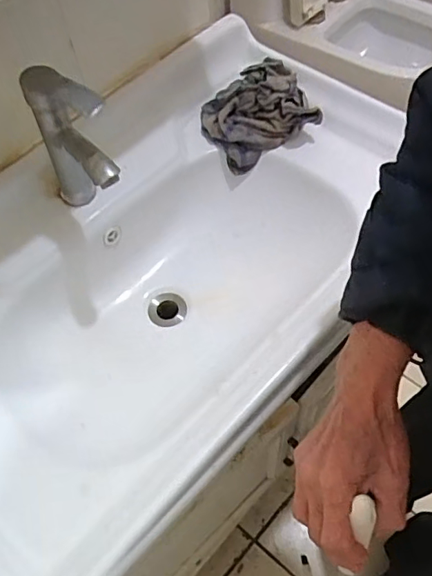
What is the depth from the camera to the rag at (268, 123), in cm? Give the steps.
Opposite edges: (206, 139), (295, 74)
True size parallel to the image plane ≈ 16.6 cm
Size in pixels = √((295 − 206)² + (139 − 74)²) = 110 px
Focal length ≈ 510 px
Depth = focal length × true size ÷ size in pixels = 510 × 16.6 ÷ 110 = 77.0 cm
